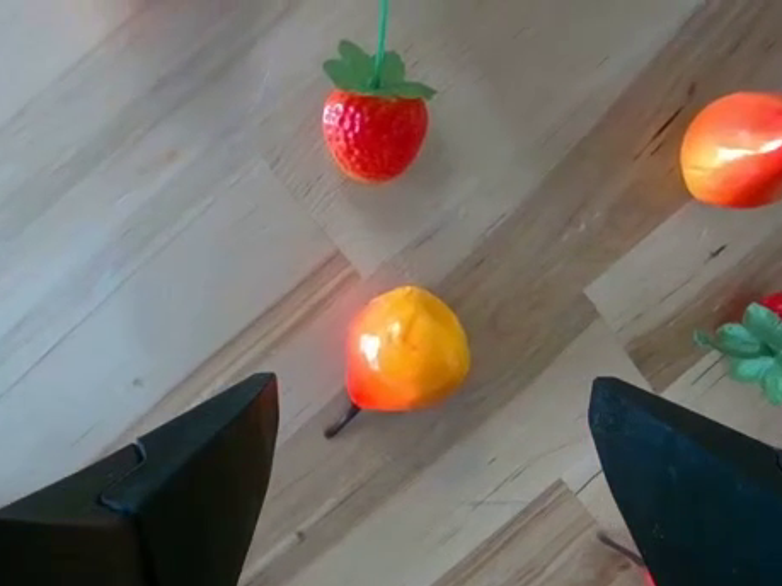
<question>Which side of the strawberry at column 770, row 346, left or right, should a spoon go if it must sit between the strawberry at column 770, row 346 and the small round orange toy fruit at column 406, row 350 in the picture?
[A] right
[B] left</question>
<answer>B</answer>
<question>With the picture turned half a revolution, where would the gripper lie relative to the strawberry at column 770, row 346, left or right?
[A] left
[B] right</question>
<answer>B</answer>
